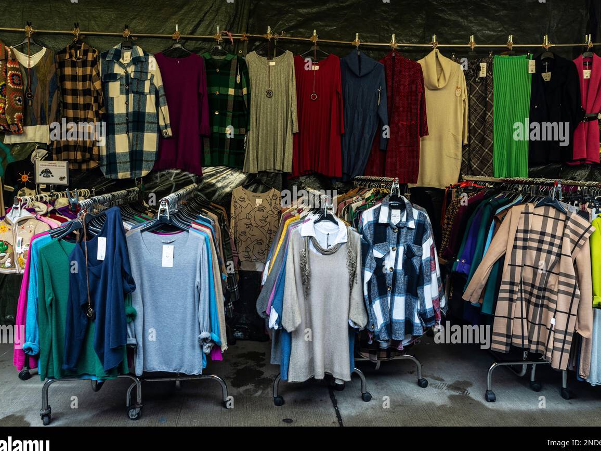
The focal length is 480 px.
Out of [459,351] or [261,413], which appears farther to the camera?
[459,351]

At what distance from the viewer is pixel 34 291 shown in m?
2.71

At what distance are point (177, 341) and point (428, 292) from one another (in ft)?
5.28

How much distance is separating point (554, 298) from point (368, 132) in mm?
2101

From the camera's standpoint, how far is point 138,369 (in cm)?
287

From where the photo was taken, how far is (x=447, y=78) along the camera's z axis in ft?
14.5

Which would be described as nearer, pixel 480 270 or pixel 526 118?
pixel 480 270

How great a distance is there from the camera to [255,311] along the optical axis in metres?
4.54

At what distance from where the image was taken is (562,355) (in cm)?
297

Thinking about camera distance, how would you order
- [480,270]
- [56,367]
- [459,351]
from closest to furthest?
[56,367] → [480,270] → [459,351]

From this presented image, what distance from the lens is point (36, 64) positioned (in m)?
4.11

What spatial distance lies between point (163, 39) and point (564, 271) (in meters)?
3.75

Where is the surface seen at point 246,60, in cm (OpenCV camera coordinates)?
(-48, -145, 425)

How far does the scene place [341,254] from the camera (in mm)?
3026

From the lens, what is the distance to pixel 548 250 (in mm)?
3053

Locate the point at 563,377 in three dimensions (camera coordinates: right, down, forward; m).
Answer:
(1.81, 1.05, 3.28)

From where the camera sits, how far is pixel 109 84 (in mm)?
4138

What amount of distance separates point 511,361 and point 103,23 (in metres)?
4.34

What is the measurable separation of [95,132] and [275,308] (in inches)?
93.2

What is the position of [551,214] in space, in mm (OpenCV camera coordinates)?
(1613, -73, 3070)

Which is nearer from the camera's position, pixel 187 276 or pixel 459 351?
pixel 187 276

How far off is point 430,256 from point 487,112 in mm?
1970

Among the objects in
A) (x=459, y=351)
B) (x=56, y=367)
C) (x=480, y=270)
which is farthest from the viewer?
(x=459, y=351)
